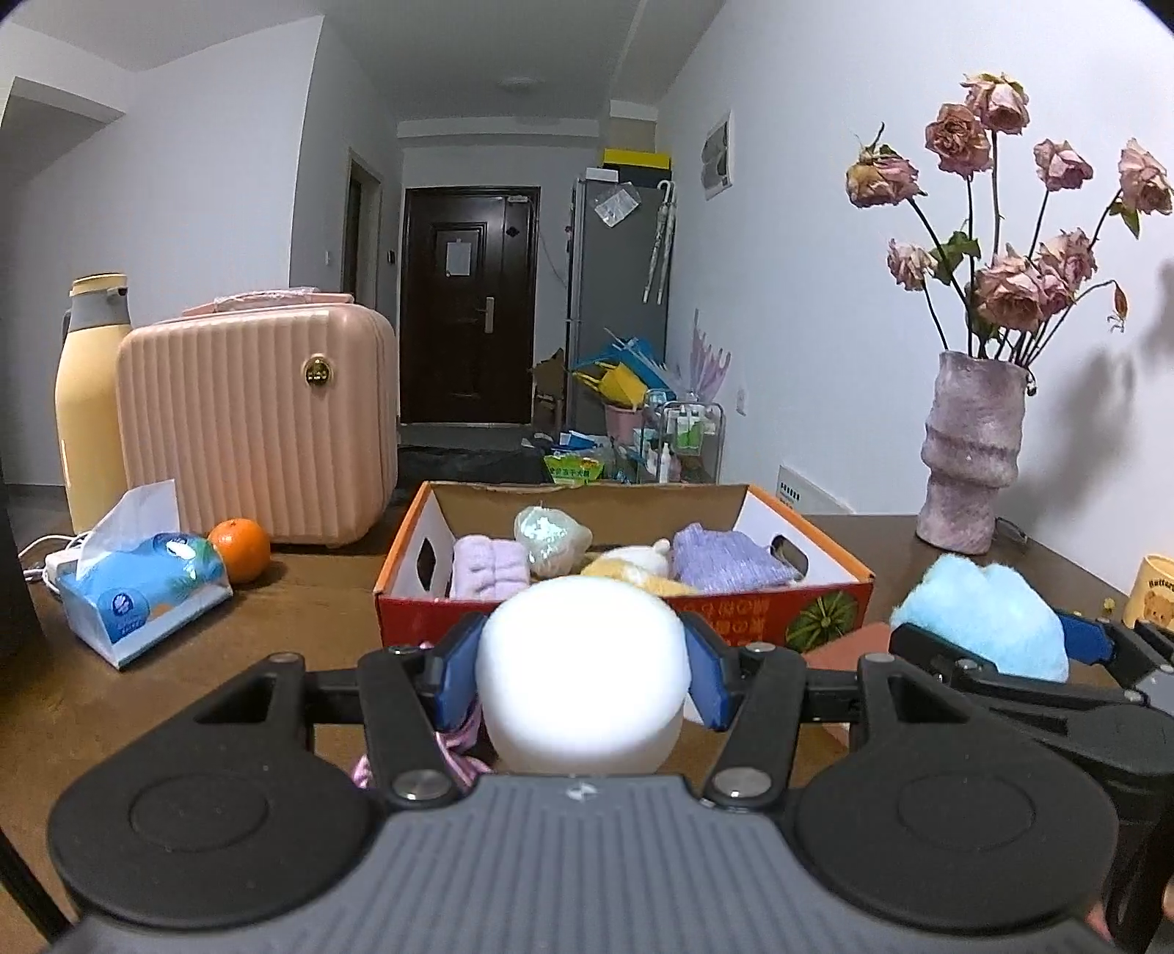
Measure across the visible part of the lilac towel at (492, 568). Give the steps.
True size ≈ 5.5 cm
Edges: (453, 566), (528, 570)
Size in pixels = √((528 - 453)² + (570 - 566)²) = 75 px
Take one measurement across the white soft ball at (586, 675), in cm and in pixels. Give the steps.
True size ≈ 4.9 cm
Edges: (476, 675), (690, 675)
Size in pixels = 690 - 476 = 214 px
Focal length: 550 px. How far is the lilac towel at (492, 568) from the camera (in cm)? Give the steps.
Depth = focal length · true size / size in pixels = 550 · 5.5 / 75 = 40.3 cm
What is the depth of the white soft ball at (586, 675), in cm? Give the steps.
Depth = focal length · true size / size in pixels = 550 · 4.9 / 214 = 12.6 cm
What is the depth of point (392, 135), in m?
3.561
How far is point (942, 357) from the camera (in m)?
0.554
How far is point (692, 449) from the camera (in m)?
2.009
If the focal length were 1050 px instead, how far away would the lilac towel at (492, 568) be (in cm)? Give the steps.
Depth = focal length · true size / size in pixels = 1050 · 5.5 / 75 = 77.0 cm
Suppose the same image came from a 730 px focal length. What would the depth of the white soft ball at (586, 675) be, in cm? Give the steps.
Depth = focal length · true size / size in pixels = 730 · 4.9 / 214 = 16.7 cm
